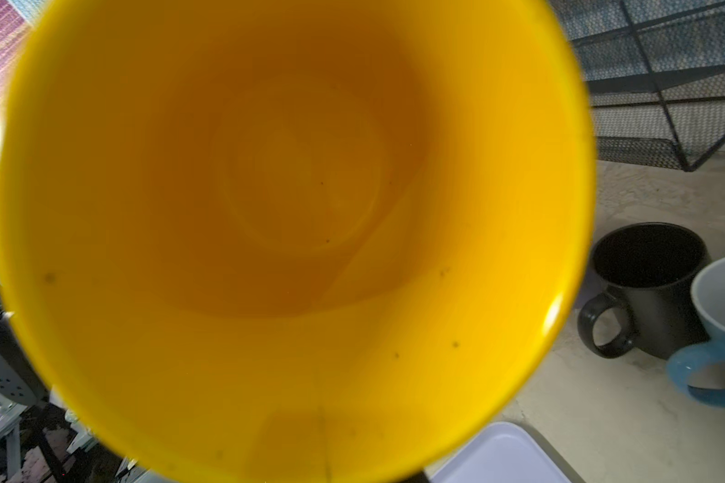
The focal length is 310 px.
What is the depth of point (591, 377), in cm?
32.6
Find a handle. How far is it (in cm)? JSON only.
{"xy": [601, 304], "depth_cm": 29.5}
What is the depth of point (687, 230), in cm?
27.8
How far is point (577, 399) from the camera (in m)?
0.32
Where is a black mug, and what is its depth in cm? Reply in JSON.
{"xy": [650, 258], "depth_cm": 32.0}
